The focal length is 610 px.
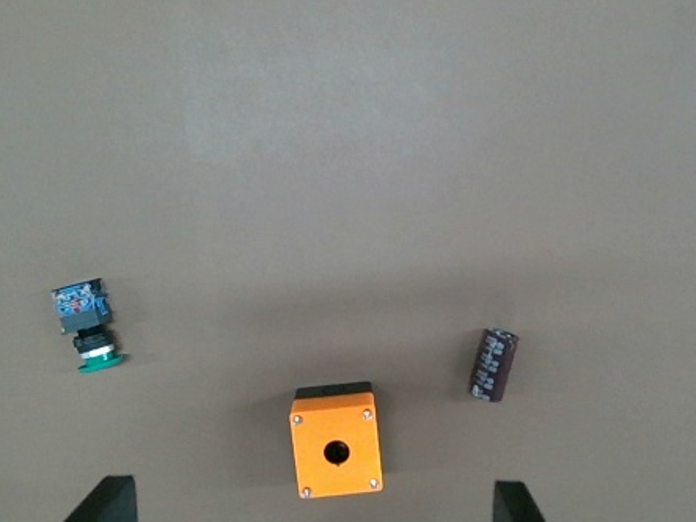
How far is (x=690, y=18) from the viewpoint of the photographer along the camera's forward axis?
20.45 inches

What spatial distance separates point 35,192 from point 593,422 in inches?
21.76

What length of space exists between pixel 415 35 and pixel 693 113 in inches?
10.07

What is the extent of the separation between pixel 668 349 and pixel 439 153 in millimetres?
284

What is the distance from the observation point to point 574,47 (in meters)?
0.523

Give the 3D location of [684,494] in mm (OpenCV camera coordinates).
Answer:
(329, 228, 578)

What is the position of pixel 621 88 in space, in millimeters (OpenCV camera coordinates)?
(239, -151, 527)

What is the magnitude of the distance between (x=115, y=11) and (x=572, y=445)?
0.568 meters

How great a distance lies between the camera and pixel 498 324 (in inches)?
21.90

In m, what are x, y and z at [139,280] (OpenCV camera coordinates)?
(-0.188, 0.018, 0.551)

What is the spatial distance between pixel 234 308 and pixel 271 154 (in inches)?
5.59

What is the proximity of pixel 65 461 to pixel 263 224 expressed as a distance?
296 millimetres

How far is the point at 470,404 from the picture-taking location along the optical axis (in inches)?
22.32

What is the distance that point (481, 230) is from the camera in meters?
0.544

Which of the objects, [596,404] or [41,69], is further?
[596,404]

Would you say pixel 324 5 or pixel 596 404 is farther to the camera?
pixel 596 404

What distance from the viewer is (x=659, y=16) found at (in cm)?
51.9

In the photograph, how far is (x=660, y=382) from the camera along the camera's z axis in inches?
22.17

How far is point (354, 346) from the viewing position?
55.9 centimetres

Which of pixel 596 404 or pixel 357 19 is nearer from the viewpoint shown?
pixel 357 19

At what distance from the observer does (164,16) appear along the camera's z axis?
0.520 m
